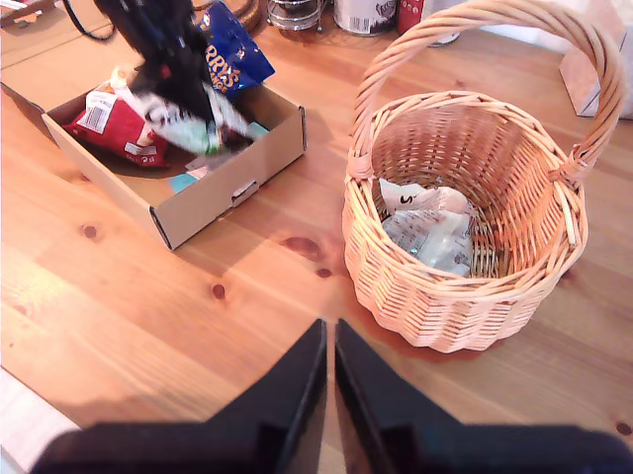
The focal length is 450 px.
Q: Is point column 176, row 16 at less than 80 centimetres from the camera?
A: yes
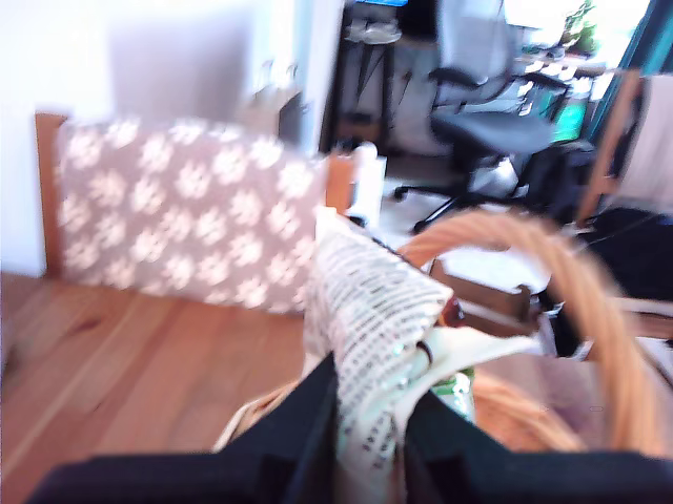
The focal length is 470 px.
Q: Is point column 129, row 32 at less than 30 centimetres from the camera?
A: no
